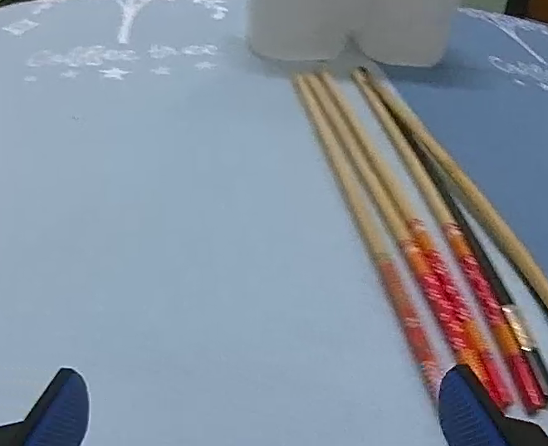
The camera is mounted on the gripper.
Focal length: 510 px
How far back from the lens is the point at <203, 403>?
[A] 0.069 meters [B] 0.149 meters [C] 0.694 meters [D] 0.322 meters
B
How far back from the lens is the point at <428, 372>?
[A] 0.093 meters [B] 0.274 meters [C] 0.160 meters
C
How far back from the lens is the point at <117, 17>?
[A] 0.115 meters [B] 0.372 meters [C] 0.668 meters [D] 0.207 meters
B
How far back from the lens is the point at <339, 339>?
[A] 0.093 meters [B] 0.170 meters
B
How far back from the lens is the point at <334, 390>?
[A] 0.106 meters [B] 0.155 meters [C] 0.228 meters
B
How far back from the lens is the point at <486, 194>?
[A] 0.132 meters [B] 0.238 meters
B
